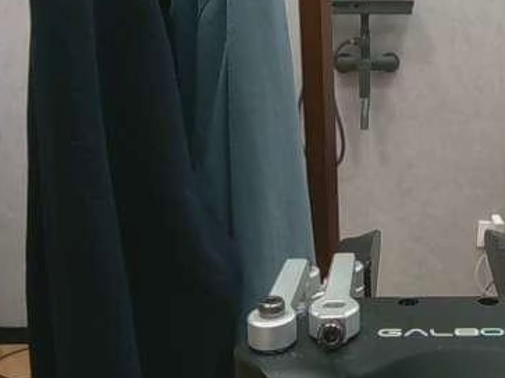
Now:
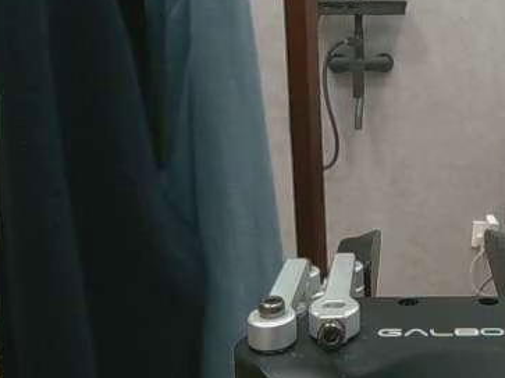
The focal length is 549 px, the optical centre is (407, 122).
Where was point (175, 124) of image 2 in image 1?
[209, 124]
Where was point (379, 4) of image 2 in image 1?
[385, 4]
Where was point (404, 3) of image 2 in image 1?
[410, 2]
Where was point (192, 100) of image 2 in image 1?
[228, 100]
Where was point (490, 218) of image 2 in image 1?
[495, 218]
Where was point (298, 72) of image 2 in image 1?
[313, 72]
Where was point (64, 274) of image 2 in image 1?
[111, 277]
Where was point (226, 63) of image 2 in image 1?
[262, 62]
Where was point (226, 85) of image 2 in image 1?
[262, 85]
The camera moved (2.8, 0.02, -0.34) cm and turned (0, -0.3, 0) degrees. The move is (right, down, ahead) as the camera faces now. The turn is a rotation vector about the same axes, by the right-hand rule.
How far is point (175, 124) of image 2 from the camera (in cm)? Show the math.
In image 1: (209, 124)
Lens distortion: small
With the camera's turn undone = (209, 124) rotated by (0, 0.3, 0) degrees = (212, 124)
Parallax in x = 212 - 175 = 37 px
Pixels from centre = 212 - 407 = -195 px
Depth = (focal length * move right - pixels from centre * move ahead) / parallax = (549 * 2.8 - (-195) * (-0.34)) / 37 = (1537.2 - 66.3) / 37 = 1470.9 / 37 = 39.8 cm
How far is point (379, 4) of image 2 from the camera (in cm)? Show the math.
In image 1: (385, 4)
Lens distortion: small
With the camera's turn undone = (385, 4) rotated by (0, 0.3, 0) degrees = (388, 4)
Parallax in x = 388 - 379 = 9 px, too small to triangulate
Depth by eye ~ 151.7 cm
